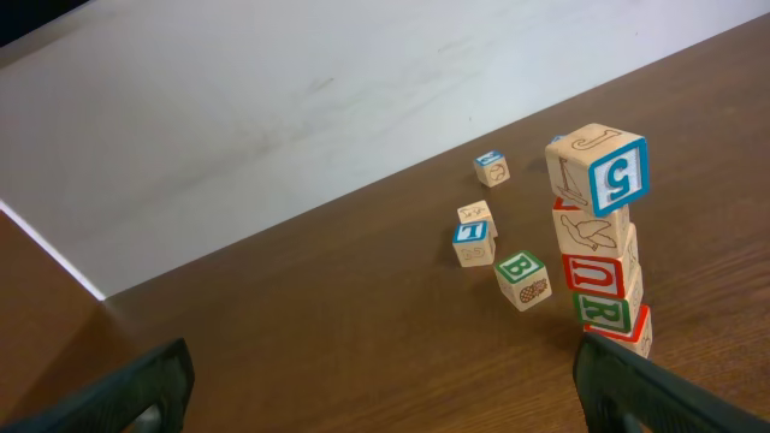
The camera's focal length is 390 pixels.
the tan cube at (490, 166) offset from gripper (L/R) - 12.5 centimeters right
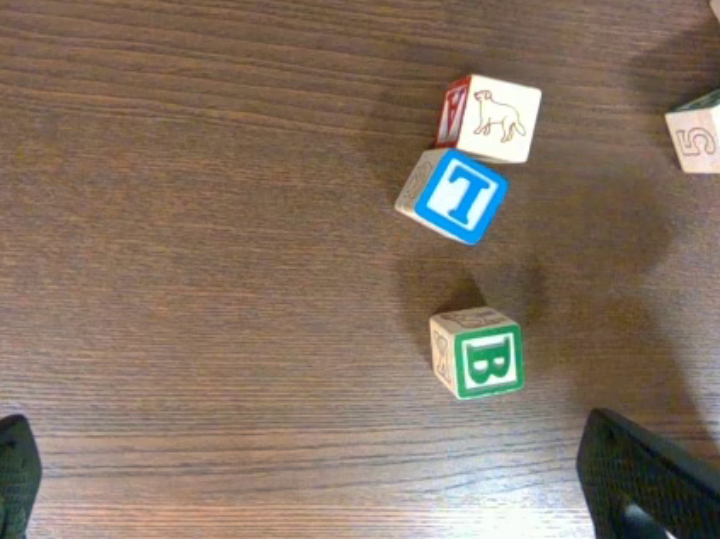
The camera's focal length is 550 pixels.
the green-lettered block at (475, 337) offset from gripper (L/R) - 6.8 centimeters right
